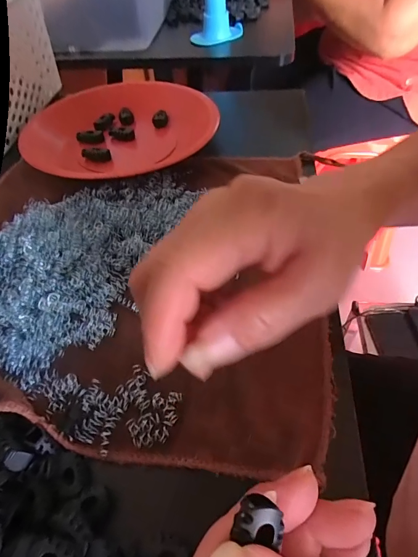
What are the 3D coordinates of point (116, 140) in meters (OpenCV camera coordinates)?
(-0.101, -0.150, 0.393)

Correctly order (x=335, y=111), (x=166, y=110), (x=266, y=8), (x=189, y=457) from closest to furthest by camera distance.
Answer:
1. (x=189, y=457)
2. (x=166, y=110)
3. (x=266, y=8)
4. (x=335, y=111)

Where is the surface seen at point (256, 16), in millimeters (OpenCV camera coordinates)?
(84, -466, 643)

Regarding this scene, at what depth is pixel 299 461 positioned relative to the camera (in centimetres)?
18.6

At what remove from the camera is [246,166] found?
0.350 meters

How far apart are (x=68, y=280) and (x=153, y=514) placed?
15.4 cm

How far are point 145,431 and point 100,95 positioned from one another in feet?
1.245

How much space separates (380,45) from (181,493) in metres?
0.819

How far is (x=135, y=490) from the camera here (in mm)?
186

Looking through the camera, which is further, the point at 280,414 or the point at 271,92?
the point at 271,92

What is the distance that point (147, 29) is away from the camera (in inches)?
23.02

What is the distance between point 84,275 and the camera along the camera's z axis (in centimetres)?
25.6

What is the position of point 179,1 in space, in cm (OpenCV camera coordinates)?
(-5.5, -50.9, 66.4)

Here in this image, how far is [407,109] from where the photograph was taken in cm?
78.9

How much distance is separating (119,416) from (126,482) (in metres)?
0.033

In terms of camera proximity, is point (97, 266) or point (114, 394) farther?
point (97, 266)

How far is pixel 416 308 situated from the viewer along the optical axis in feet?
2.353

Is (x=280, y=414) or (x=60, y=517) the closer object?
(x=60, y=517)

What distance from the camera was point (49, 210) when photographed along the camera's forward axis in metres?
0.291

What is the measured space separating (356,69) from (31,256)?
811 mm

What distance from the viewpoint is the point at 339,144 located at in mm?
858

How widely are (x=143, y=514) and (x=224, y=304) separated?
0.379ft

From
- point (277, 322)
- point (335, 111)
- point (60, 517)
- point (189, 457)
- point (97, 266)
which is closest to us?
point (277, 322)
